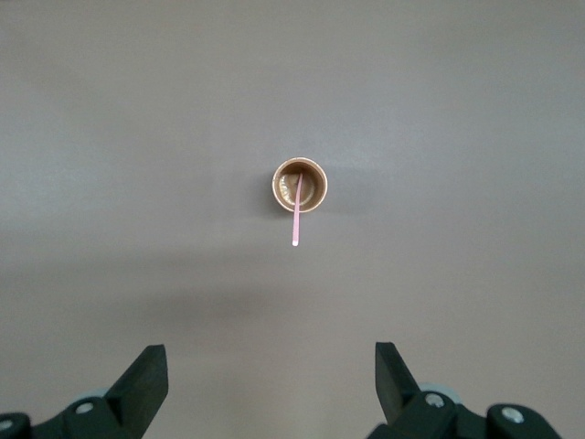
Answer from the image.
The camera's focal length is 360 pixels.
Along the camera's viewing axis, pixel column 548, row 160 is 65.4 cm out.
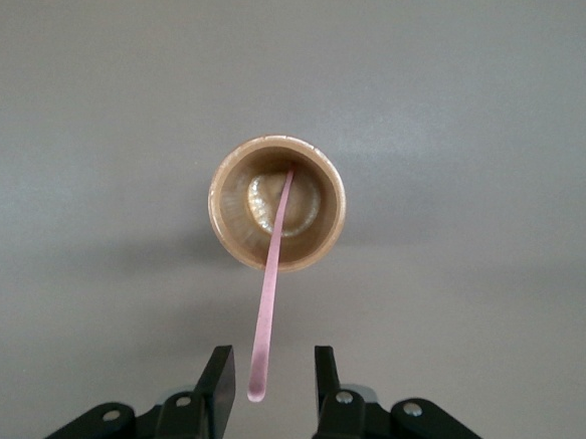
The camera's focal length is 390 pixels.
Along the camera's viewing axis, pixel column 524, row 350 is 36.5 cm out.
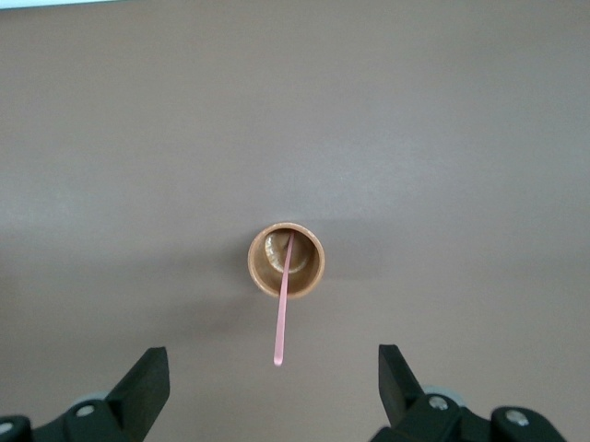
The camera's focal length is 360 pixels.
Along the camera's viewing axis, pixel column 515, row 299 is 51.0 cm out.
